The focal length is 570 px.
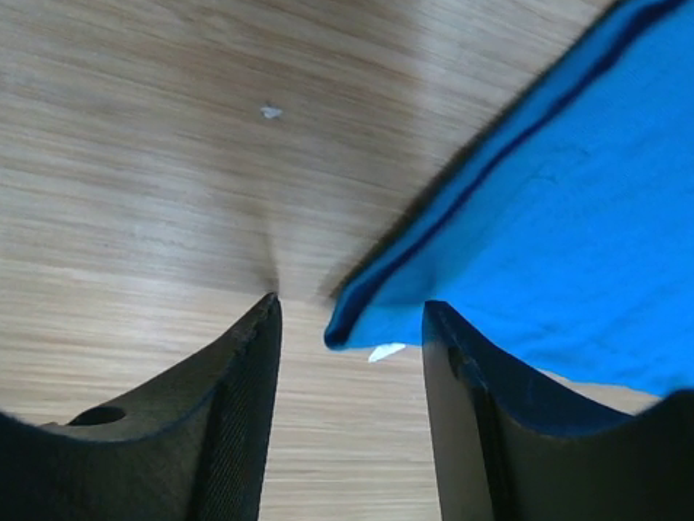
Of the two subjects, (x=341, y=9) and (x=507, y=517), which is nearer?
(x=507, y=517)

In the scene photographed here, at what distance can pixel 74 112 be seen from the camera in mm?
102

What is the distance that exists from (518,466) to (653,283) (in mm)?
135

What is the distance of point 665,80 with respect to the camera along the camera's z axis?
4.37 inches

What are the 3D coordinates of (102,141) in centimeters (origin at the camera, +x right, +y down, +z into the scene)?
(-4.6, -2.2, 10.7)

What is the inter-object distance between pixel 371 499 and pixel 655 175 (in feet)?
0.790

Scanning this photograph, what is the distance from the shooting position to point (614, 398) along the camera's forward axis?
0.785 ft

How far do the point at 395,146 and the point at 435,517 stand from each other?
310 mm

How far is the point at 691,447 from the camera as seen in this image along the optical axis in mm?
35

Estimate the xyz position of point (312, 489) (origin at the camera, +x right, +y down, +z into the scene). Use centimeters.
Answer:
(-1.7, 11.2, 28.5)

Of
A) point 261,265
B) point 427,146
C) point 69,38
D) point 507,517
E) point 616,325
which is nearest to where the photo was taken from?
point 507,517

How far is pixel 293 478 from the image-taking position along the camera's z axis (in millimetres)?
268

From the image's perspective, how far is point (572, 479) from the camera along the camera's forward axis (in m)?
0.049

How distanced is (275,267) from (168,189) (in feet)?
0.116

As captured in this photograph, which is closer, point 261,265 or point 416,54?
point 416,54

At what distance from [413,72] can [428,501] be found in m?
0.288

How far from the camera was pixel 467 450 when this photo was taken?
0.087m

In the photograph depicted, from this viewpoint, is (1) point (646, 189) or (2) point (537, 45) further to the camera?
(1) point (646, 189)

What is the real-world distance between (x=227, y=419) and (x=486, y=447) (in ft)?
0.121

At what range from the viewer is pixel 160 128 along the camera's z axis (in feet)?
0.350

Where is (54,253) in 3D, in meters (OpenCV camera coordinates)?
(-0.065, -0.002, 0.130)

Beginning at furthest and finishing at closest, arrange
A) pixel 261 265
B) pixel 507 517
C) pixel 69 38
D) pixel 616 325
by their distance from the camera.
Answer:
pixel 616 325
pixel 261 265
pixel 69 38
pixel 507 517

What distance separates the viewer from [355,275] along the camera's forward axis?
15.1 centimetres
